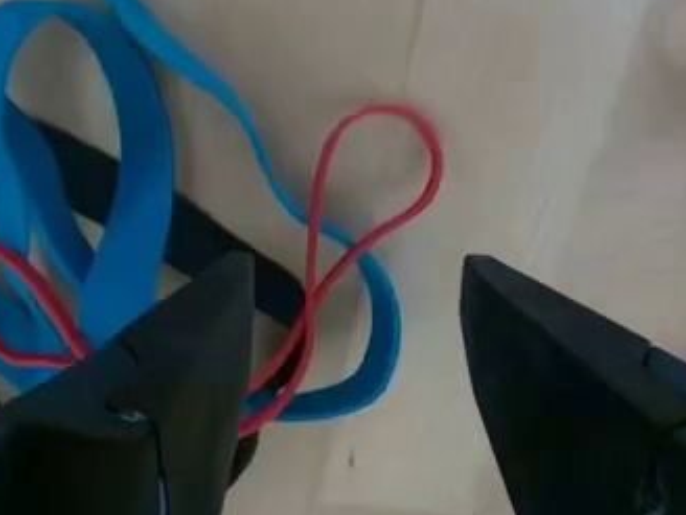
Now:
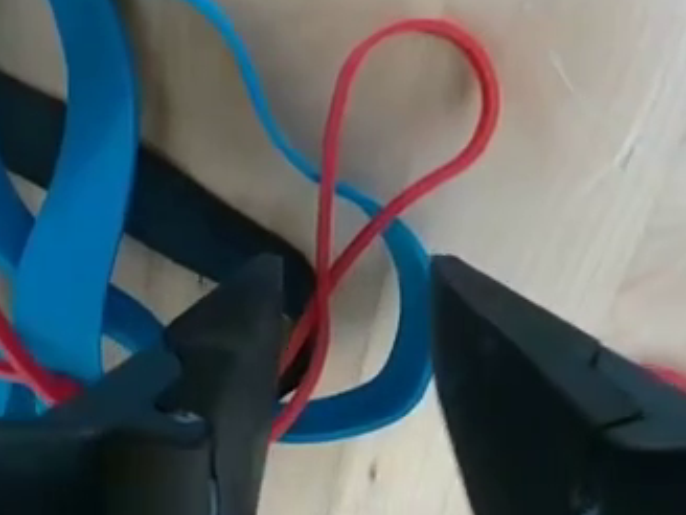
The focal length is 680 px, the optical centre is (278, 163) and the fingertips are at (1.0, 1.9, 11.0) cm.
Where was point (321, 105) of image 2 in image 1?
[310, 166]
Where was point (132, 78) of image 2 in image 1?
[170, 144]
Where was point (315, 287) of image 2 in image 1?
[304, 304]
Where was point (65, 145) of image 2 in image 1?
[118, 193]
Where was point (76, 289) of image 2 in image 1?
[124, 303]
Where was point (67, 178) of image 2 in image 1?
[120, 218]
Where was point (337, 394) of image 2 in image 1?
[322, 389]
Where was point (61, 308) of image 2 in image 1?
[113, 317]
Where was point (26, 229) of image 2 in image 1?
[89, 256]
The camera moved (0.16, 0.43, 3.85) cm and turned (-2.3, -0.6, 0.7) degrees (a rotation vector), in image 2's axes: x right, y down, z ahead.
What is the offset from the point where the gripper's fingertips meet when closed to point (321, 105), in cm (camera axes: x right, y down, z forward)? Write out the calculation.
Same point in image 1: (310, 166)
Lens distortion: small
With the camera's turn undone = (310, 166) rotated by (2.3, 0.6, -0.7) degrees = (317, 138)
Disparity in y = 138 − 105 = 33 px
Pixels from centre = 138 − 163 = -25 px
Depth = (focal length × move down − pixels from centre × move ahead) ÷ disparity = (680 × 0.43 − (-25) × 3.85) ÷ 33 = (292.4 − (-96.25)) ÷ 33 = 388.65 ÷ 33 = 11.8 cm
Right of the camera = (x − centre x) × depth ÷ focal length = (321 − 278) × 11.8 ÷ 680 = 0.7 cm
Down from the camera = (y − centre y) × depth ÷ focal length = (105 − 163) × 11.8 ÷ 680 = -1.0 cm
Offset = (right, down, depth) − fingertips = (0.7, -1.0, 11.8) − (1.0, 1.9, 11.0) = (-0.3, -2.9, 0.8) cm
Between the fingers? no
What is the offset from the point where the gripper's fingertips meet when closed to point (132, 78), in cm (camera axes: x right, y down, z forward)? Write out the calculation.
Same point in image 1: (170, 144)
Lens distortion: small
With the camera's turn undone = (170, 144) rotated by (2.3, 0.6, -0.7) degrees = (177, 118)
Disparity in x = 177 − 132 = 45 px
Pixels from centre = 177 − 278 = -101 px
Depth = (focal length × move right − pixels from centre × move ahead) ÷ disparity = (680 × 0.16 − (-101) × 3.85) ÷ 45 = (108.8 − (-388.85)) ÷ 45 = 497.65 ÷ 45 = 11.1 cm
Right of the camera = (x − centre x) × depth ÷ focal length = (132 − 278) × 11.1 ÷ 680 = -2.4 cm
Down from the camera = (y − centre y) × depth ÷ focal length = (78 − 163) × 11.1 ÷ 680 = -1.4 cm
Offset = (right, down, depth) − fingertips = (-2.4, -1.4, 11.1) − (1.0, 1.9, 11.0) = (-3.4, -3.3, 0.1) cm
Between the fingers? no
